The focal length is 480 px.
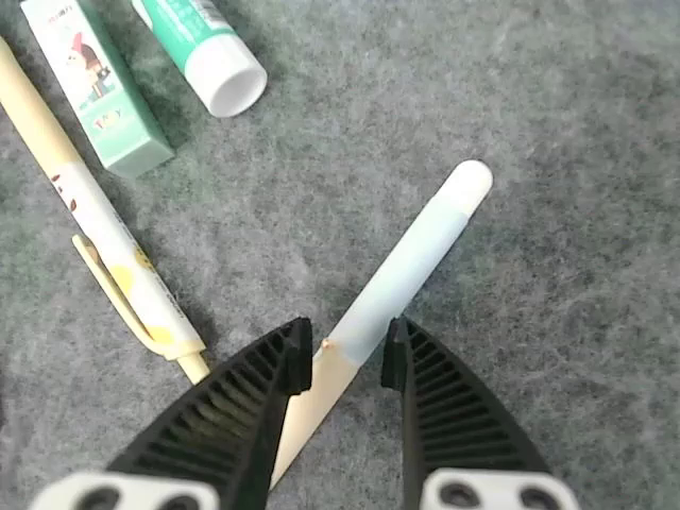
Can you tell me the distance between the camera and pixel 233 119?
0.505 ft

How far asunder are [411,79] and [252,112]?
0.052m

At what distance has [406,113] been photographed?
150 millimetres

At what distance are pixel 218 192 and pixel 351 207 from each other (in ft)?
0.138

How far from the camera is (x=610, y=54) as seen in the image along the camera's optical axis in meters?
0.148

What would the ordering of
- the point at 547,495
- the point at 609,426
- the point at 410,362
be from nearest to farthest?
the point at 547,495, the point at 410,362, the point at 609,426

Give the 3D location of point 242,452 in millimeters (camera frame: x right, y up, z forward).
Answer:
(-18, -34, 82)

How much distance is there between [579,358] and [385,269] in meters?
0.060

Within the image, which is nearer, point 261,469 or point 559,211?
point 261,469

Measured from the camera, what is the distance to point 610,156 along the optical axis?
144 millimetres

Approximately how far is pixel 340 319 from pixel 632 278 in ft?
0.278

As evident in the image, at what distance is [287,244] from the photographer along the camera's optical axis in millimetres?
146

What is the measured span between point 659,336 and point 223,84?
0.472 feet

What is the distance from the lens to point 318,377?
0.134m

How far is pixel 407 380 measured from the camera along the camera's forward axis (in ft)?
0.339

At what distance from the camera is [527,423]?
0.440ft

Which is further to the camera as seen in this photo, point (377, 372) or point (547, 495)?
point (377, 372)

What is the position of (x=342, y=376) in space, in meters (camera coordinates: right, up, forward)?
(-0.002, -0.034, 0.134)

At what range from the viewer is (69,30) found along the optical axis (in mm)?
144

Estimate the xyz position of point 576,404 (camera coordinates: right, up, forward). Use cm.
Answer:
(6.3, -4.1, 13.4)

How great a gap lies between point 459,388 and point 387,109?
9.0 centimetres

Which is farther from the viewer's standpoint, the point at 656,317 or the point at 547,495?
the point at 656,317

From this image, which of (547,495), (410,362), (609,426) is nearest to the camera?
(547,495)
